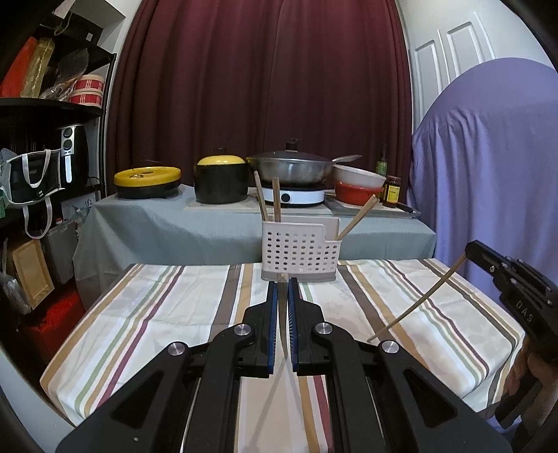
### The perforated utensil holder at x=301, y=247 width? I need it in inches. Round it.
7 inches

